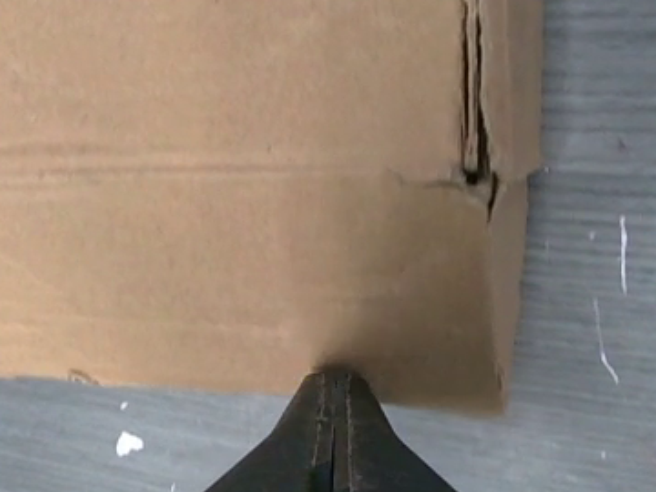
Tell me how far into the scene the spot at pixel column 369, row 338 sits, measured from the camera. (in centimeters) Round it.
13 centimeters.
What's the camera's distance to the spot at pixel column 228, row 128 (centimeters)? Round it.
12 centimeters.
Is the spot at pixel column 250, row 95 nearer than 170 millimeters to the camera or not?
Yep.
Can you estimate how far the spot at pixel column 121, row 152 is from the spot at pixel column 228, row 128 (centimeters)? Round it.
2 centimeters.
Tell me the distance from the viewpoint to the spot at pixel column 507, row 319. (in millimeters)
143 millimeters.
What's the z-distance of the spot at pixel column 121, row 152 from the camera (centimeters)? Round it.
13 centimeters.
